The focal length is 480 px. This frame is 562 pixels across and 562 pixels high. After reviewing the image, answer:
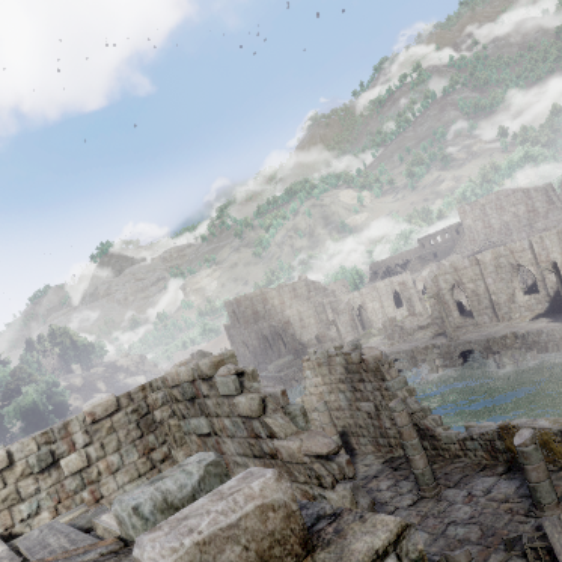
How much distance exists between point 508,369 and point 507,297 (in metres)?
10.5

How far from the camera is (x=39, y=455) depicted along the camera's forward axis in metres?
9.39

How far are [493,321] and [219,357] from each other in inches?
1741

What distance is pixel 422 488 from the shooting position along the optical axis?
51.7ft

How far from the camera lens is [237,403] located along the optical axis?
9011 mm

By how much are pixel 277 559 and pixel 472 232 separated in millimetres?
73689

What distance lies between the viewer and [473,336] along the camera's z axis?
1774 inches

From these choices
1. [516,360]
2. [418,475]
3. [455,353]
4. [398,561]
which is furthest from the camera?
[455,353]

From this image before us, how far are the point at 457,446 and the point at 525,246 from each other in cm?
3162

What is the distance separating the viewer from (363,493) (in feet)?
25.8

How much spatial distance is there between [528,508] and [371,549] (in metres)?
14.4

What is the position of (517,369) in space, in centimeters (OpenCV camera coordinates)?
(1695, 689, 3716)

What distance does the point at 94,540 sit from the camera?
16.2 feet

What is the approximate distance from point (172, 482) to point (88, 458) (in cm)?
943

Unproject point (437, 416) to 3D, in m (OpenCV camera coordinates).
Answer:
(5.80, 5.28, 18.58)

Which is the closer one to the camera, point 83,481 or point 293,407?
point 293,407

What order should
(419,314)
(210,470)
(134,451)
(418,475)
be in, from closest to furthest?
(210,470) → (134,451) → (418,475) → (419,314)

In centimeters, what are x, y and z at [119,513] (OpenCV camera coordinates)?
(-72, 104, 195)

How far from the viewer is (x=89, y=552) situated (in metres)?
1.84

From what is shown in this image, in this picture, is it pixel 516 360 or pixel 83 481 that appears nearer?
pixel 83 481

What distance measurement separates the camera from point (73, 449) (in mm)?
9934

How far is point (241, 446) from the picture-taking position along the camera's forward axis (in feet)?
30.9

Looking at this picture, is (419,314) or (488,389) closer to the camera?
(488,389)
